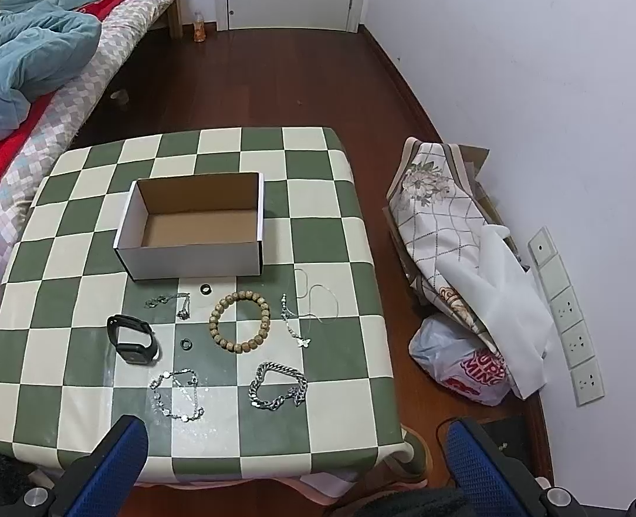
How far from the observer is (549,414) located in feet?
2.386

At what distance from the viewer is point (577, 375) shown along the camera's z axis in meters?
0.651

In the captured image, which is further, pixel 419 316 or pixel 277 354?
pixel 419 316

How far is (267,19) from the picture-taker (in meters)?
2.048

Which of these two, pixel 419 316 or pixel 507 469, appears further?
pixel 419 316

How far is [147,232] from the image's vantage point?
1.588 feet

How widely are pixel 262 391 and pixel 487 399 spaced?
2.203 feet

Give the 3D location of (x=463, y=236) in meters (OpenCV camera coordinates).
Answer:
(0.362, -0.064, 0.852)

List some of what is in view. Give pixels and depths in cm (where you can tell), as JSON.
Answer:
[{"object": "chunky silver chain", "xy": [277, 385]}, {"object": "small pendant chain", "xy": [183, 313]}, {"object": "butterfly chain", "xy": [296, 323]}, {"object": "green-and-white checked table", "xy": [64, 340], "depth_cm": 37.6}, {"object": "thin silver bracelet", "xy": [177, 396]}, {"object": "black wristband", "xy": [132, 338], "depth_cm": 39.2}]

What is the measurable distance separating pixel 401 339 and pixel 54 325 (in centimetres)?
79.6

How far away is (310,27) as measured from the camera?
7.025ft

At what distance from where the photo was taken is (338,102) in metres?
1.558

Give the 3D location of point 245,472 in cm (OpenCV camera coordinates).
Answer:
(-7.5, 22.4, 32.8)

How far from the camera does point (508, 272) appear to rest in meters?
0.710

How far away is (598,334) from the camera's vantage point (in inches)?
24.00

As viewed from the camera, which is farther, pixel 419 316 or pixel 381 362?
pixel 419 316

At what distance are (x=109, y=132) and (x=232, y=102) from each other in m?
0.554

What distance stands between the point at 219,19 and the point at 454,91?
66.44 inches
